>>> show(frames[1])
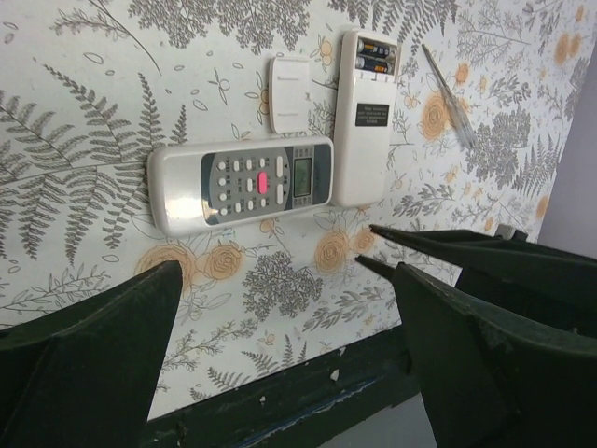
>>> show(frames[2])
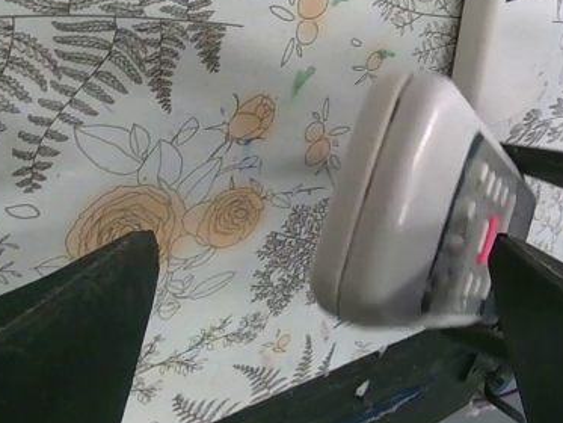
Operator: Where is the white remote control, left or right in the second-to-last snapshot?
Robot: Left.
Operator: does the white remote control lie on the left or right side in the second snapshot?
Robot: Right.
